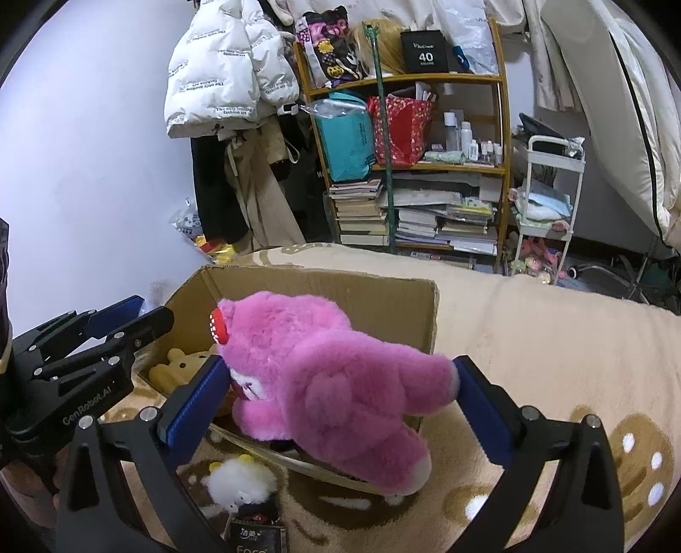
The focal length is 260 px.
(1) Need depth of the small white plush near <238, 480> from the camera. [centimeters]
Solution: 15.3
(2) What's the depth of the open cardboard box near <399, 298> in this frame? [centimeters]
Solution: 20.7
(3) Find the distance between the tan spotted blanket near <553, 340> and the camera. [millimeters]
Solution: 232
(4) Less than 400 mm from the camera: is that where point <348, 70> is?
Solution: no
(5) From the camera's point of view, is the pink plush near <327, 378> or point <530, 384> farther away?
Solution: point <530, 384>
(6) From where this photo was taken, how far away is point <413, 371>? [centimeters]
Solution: 8.9
